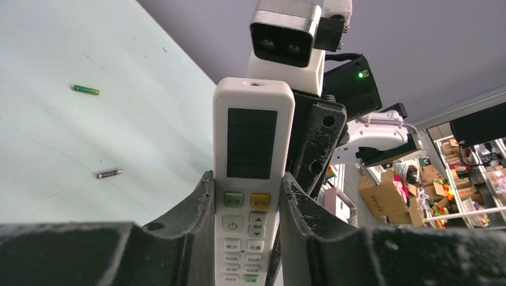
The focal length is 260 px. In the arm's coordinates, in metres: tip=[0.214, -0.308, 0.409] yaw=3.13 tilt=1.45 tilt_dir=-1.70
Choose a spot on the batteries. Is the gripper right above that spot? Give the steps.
Batteries: pixel (110, 174)
Spot straight below the gripper: (73, 249)
Gap right in the picture ~ 0.016 m
Gap up in the picture ~ 0.132 m
Picture right, in the arm's axes = (cos(yaw), sin(yaw)) = (cos(3.13), sin(3.13)) = (-1.000, 0.012)
Picture up, in the arm's axes = (-sin(yaw), cos(yaw)) = (-0.012, -1.000)
Move = gap right * picture right + gap up * picture up = 0.016 * (-1.000, 0.012) + 0.132 * (-0.012, -1.000) = (-0.018, -0.132) m
Target = tip + move = (0.214, -0.308) + (-0.018, -0.132) = (0.196, -0.440) m
Length of the move = sqrt((-0.018)**2 + (-0.132)**2) = 0.133 m
Lined up (within 0.02 m)? 0.133 >= 0.02, so no
